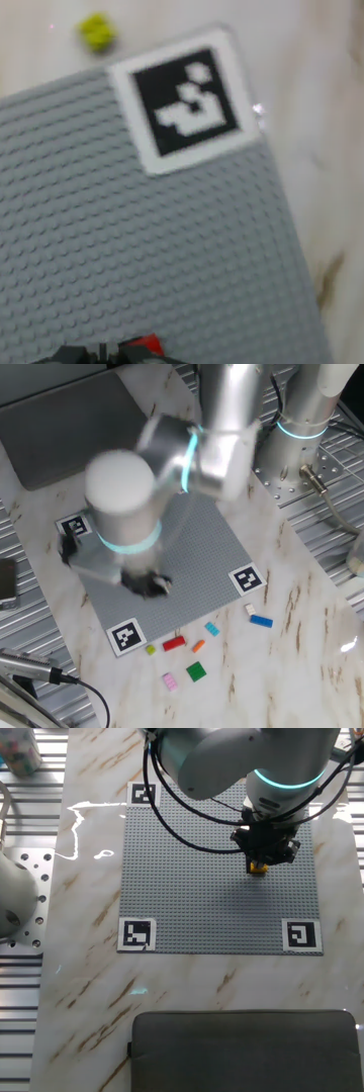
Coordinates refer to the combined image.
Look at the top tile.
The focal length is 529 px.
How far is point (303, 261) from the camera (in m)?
0.307
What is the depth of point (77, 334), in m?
0.297
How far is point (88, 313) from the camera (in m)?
0.298
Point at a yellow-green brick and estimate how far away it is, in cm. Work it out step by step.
Location: (99, 33)
Endpoints: (82, 45), (111, 24)
Span in the image = √((111 - 82)² + (45 - 24)²) = 36 px
Real span ≈ 1.9 cm
Depth = focal length × real span / span in the image = 529 × 1.9 / 36 = 27.9 cm
